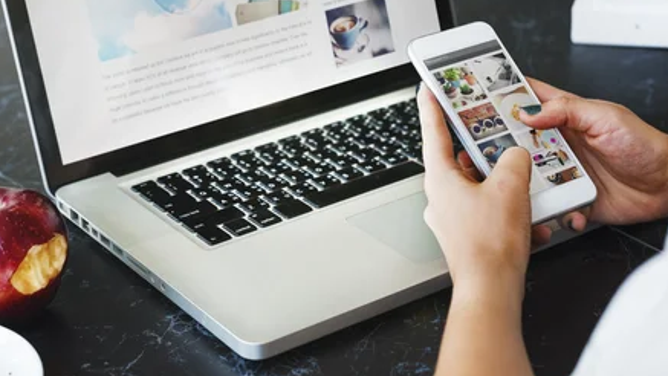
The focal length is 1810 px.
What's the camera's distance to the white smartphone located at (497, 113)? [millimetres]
1098 millimeters
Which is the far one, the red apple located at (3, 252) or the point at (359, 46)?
The point at (359, 46)
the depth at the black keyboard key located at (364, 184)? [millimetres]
1150 millimeters
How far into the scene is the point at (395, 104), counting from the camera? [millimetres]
1260 millimeters
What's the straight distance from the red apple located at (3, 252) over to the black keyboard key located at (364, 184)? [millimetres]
244 millimeters
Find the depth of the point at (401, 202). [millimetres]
1131 millimeters
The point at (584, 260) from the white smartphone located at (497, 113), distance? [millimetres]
102 millimeters
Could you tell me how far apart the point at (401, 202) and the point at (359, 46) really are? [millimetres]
170 millimeters
